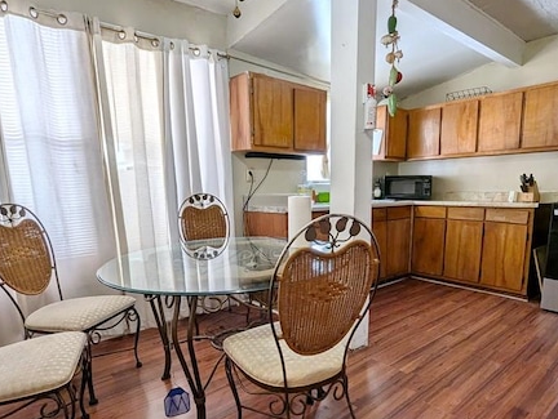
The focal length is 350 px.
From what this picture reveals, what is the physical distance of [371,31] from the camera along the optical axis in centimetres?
215

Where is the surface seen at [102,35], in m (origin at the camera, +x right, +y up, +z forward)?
(-1.18, 1.16, 2.52)

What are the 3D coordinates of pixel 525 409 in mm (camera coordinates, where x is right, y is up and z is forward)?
(1216, -989, 1561)

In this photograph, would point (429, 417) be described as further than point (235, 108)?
No

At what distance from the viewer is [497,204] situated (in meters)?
3.19

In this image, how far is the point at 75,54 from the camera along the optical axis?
2.40 meters

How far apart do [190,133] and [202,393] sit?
2029mm

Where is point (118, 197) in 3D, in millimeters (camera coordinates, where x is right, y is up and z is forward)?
(-1137, 69, 2558)

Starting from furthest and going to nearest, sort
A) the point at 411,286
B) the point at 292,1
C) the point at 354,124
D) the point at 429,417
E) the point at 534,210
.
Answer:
the point at 411,286
the point at 534,210
the point at 292,1
the point at 354,124
the point at 429,417

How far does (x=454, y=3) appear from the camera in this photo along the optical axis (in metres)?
2.70

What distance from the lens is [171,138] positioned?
2778mm

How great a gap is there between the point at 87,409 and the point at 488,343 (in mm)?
2484

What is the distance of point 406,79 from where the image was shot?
413 cm

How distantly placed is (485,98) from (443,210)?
1.24 m

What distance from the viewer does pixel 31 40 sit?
2276 millimetres

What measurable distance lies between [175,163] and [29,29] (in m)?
1.13

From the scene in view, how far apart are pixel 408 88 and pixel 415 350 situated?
3377 millimetres

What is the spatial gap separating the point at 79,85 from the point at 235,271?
5.76 feet

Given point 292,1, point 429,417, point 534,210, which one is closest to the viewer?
point 429,417

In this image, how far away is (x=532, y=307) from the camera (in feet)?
9.54

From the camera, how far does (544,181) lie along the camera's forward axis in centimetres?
342

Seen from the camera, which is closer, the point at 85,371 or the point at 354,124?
the point at 85,371

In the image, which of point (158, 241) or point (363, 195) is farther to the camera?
point (158, 241)
